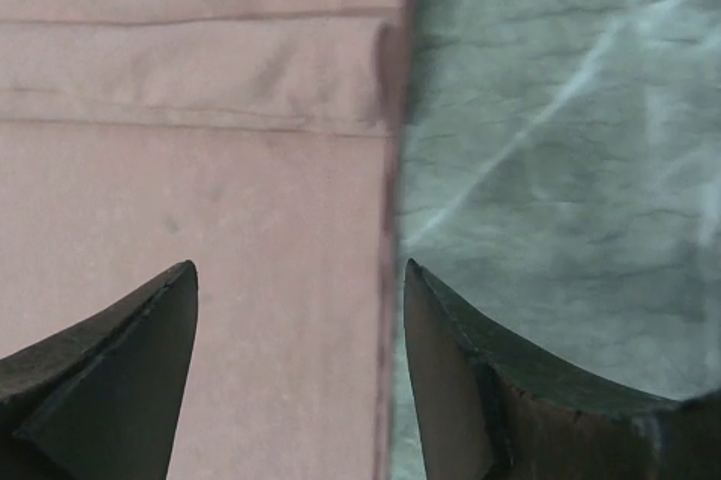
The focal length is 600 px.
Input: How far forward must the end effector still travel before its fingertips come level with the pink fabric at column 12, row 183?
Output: About 3.7 inches.
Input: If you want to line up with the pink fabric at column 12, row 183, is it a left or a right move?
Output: Left.
